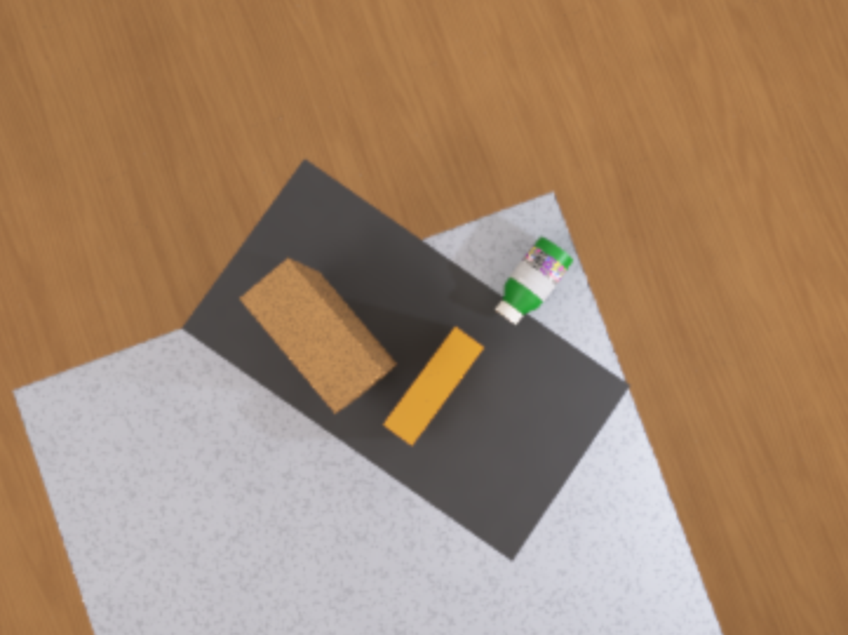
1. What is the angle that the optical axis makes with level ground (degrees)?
88°
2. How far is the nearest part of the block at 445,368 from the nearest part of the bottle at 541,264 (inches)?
1.8 inches
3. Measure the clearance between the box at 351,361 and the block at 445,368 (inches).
1.2 inches
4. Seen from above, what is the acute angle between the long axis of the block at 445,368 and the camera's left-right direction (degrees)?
53°
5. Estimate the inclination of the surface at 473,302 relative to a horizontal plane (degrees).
0°
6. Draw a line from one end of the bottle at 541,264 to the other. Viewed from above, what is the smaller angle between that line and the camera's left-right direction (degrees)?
53°
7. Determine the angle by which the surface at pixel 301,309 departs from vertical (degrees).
90°
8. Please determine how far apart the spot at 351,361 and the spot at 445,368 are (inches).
6.5 inches
